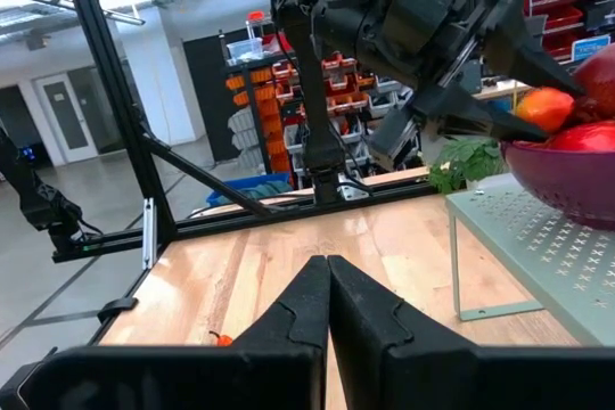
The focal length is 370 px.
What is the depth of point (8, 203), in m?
5.123
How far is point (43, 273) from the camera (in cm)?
296.1
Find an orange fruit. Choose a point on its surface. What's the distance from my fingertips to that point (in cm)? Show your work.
Where the fingertips would meet: at (324, 270), depth: about 10.9 cm
Orange fruit: at (543, 109), depth: about 24.3 cm
Ahead = object depth - fingertip depth = 24.3 - 10.9 = 13.4 cm
Right of the fingertips: about 15.9 cm
Down from the fingertips: about -8.3 cm
Distance = sqrt(ahead^2 + right^2 + down^2) = sqrt(13.4^2 + 15.9^2 + (-8.3)^2) = 22.4 cm
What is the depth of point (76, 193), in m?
4.112
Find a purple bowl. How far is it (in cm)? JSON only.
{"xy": [595, 183], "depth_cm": 22.2}
